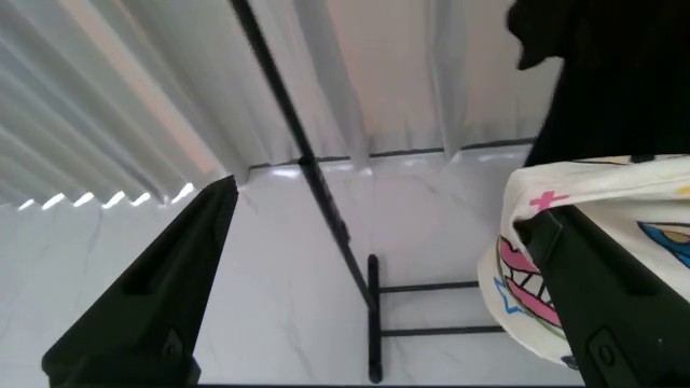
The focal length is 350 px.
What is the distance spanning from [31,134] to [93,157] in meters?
0.237

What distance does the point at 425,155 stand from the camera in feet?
4.915

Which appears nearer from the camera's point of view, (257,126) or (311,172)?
(311,172)

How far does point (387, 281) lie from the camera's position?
1.215 m

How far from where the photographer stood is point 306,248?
1.366 m

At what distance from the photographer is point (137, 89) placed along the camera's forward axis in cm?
125.3

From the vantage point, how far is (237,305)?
1281 mm

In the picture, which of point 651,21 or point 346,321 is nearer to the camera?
point 651,21

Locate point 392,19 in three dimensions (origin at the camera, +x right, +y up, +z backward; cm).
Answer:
(16.1, 57.0, -111.1)

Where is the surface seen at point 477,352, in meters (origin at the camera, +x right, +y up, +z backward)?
(0.396, -0.461, -1.023)

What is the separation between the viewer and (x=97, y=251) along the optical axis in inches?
62.49

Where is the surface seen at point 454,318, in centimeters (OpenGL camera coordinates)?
(35.1, -38.3, -109.3)

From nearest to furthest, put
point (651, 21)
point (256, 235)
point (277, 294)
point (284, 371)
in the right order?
1. point (651, 21)
2. point (284, 371)
3. point (277, 294)
4. point (256, 235)

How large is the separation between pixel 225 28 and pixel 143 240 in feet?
3.297

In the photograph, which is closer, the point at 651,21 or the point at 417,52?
the point at 651,21

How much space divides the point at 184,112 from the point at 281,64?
16.15 inches

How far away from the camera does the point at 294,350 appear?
3.741 ft

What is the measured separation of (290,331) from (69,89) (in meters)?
1.151

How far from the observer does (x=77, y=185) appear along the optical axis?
171.1 centimetres

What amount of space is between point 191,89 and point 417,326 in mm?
1156

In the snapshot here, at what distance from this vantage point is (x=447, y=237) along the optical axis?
1.266 meters

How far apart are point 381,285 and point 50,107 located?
137.2 cm

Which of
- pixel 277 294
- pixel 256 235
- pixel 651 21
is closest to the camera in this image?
pixel 651 21
